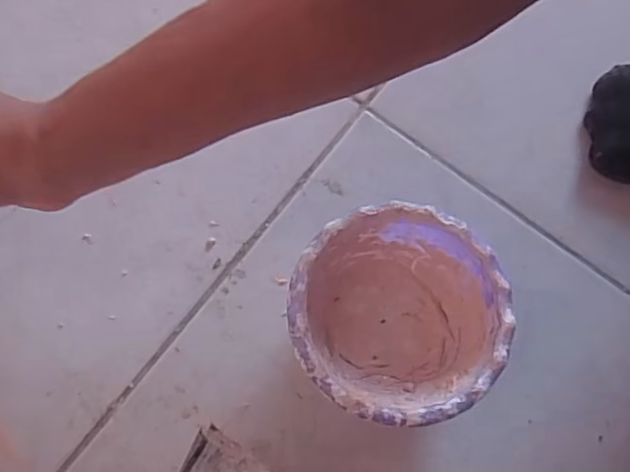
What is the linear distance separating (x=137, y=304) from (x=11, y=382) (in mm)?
95

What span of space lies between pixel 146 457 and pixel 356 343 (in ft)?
0.503

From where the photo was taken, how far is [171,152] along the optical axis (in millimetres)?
305

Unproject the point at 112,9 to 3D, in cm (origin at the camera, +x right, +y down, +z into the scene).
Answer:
(-15.4, -16.9, 44.0)

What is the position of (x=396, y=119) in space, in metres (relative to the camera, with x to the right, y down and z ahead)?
(0.058, -0.084, 0.433)

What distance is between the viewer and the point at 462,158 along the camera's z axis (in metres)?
0.432

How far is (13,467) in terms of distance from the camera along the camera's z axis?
13.64 inches

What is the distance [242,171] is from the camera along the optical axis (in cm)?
41.5

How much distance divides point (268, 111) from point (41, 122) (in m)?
0.109

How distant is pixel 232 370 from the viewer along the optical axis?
1.230 ft

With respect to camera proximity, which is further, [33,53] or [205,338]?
[33,53]

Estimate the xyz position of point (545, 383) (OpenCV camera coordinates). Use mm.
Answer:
(152, 99, 390)

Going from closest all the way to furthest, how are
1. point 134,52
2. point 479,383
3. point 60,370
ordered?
point 134,52
point 479,383
point 60,370

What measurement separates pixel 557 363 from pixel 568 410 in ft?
0.100

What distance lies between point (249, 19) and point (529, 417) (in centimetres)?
29.8

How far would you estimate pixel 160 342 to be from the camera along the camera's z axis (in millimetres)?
376

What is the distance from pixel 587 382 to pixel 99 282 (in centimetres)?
33.3

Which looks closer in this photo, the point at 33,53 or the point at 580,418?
the point at 580,418

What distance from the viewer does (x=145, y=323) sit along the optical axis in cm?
37.8

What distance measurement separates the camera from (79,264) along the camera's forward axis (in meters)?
0.385

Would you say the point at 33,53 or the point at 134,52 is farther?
the point at 33,53

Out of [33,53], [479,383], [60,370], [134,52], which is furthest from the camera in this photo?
[33,53]

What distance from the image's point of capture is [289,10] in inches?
10.26
